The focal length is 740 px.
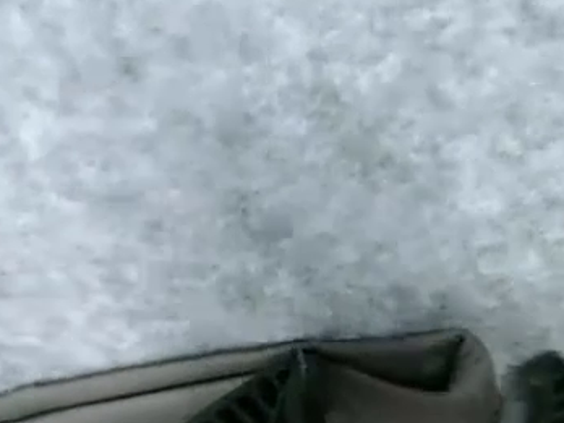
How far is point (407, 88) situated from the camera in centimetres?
9.8

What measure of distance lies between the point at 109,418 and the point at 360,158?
61 millimetres

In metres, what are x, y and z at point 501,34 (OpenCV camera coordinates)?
(0.028, -0.023, 0.094)

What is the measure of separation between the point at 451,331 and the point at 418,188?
0.025 m

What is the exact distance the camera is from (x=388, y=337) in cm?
11.5

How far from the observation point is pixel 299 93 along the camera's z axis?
0.100 meters

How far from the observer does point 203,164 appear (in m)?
0.105

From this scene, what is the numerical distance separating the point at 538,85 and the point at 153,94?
0.168 ft

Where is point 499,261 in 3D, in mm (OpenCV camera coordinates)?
(33, 7, 108)

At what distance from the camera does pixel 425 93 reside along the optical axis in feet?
0.321

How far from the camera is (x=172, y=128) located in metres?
0.103

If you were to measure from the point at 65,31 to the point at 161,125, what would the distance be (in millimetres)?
16

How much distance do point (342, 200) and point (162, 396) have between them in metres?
0.045

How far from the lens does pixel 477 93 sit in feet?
0.319

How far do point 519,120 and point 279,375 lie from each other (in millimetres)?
52

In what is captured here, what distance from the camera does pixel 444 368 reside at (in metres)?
0.114

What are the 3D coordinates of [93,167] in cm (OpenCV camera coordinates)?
(-2.6, -0.6, 10.7)

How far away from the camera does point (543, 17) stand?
3.63 inches
